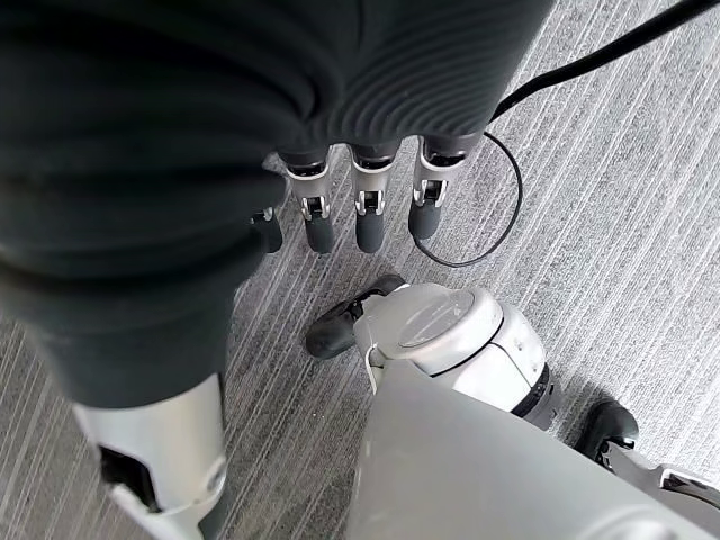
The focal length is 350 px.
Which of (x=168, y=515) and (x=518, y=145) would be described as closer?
(x=168, y=515)

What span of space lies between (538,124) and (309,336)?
19.14 inches

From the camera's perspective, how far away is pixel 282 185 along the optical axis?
0.238 ft

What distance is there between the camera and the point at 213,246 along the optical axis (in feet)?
0.189

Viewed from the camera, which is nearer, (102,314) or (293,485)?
(102,314)

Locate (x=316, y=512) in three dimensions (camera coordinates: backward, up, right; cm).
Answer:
(-58.5, -37.2, -4.7)

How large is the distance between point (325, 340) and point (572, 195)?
0.445m

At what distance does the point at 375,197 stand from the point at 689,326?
0.652 m

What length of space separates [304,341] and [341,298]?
0.092 meters

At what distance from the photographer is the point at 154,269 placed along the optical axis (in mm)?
52

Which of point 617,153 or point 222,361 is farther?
point 617,153

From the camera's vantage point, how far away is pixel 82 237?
0.149ft

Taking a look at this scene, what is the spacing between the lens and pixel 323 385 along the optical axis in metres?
0.572

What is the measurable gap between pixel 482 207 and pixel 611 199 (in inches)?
7.73

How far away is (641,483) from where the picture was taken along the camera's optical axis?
0.397 metres

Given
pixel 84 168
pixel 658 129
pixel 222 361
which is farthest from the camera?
pixel 658 129

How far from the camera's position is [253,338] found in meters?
0.575

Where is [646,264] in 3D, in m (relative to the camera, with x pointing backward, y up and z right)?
(-0.552, 0.036, 0.471)

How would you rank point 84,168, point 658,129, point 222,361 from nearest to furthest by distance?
point 84,168 → point 222,361 → point 658,129

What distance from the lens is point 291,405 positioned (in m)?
0.578

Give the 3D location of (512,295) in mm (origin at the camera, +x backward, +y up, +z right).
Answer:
(-566, -12, 268)

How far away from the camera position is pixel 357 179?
0.176 metres

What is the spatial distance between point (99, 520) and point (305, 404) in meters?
0.416
